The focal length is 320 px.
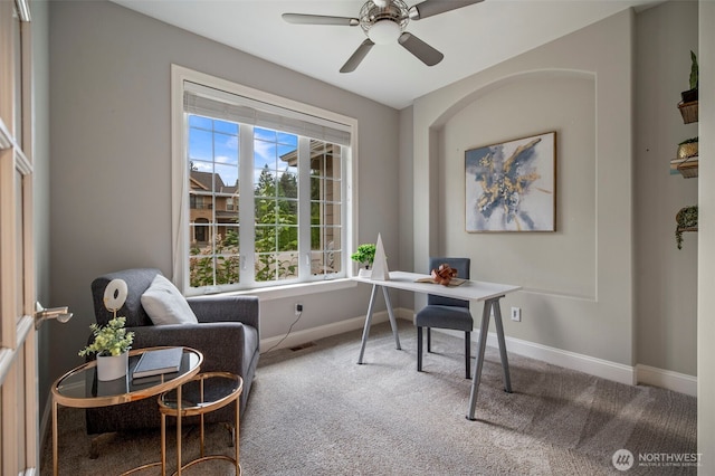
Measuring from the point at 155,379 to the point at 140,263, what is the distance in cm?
144

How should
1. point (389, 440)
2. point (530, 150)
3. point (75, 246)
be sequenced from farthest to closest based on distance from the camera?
point (530, 150)
point (75, 246)
point (389, 440)

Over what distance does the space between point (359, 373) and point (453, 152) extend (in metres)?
2.57

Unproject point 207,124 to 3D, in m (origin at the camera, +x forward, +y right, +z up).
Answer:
(2.81, -1.32, 1.00)

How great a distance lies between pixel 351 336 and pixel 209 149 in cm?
233

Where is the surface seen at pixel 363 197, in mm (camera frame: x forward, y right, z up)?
(3869, 74, 494)

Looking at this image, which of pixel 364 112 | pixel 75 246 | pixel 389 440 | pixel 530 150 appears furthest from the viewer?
pixel 364 112

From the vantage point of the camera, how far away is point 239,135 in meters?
2.98

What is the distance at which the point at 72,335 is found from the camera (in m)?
2.13

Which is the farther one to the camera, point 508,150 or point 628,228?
point 508,150

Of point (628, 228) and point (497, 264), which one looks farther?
point (497, 264)

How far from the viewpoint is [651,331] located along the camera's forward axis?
7.89ft

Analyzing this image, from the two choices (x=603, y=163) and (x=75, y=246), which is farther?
(x=603, y=163)

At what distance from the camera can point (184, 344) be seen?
5.49 feet

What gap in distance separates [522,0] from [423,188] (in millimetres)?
1924

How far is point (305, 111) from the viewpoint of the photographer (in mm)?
3312

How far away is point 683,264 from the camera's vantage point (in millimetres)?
2264

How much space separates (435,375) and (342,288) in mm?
1466

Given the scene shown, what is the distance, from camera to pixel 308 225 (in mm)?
3459

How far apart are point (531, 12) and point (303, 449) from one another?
329 centimetres

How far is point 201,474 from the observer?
153 cm

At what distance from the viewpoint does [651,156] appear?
238 centimetres

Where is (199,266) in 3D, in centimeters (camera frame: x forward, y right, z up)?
(276, -137, -25)
